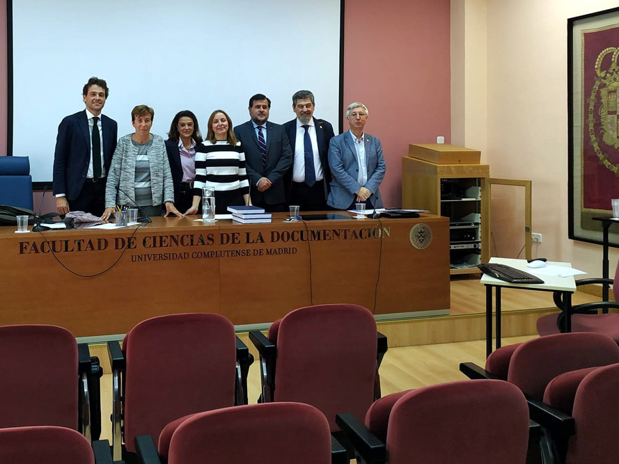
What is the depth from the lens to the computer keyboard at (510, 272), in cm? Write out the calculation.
Edges: (479, 263), (541, 284)
True span across the line of sight ≈ 33.0 cm
Span in pixels = √((541 - 479)² + (284 - 263)²) = 65 px
Focal length ≈ 640 px
Distance = focal length · true span / span in pixels = 640 · 33.0 / 65 = 324.9 cm
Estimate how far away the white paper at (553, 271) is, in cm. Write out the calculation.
Edges: (528, 270), (585, 272)
True span across the line of sight ≈ 30.2 cm
Span in pixels = √((585 - 528)² + (272 - 270)²) = 57 px
Distance = focal length · true span / span in pixels = 640 · 30.2 / 57 = 339.1 cm
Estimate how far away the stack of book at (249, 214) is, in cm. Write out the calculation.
Edges: (231, 214), (271, 214)
True span across the line of sight ≈ 26.8 cm
Span in pixels = 271 - 231 = 40 px
Distance = focal length · true span / span in pixels = 640 · 26.8 / 40 = 428.8 cm
